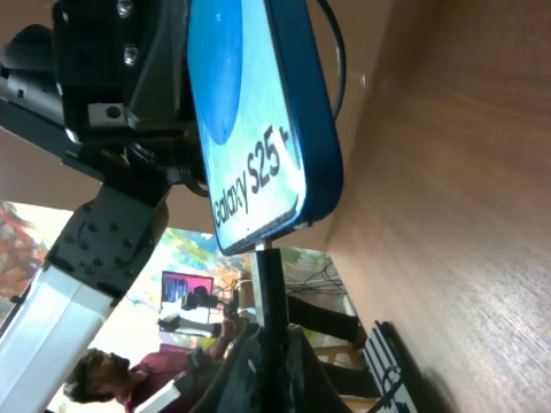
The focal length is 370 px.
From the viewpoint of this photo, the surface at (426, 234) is 490 mm away.
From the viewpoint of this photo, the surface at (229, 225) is 109 mm away.
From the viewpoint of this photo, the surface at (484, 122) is 408 mm away.
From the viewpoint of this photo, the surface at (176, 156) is 218 mm away.
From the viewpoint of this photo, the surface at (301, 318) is 1865 mm away.
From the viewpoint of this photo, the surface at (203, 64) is 114 mm away.
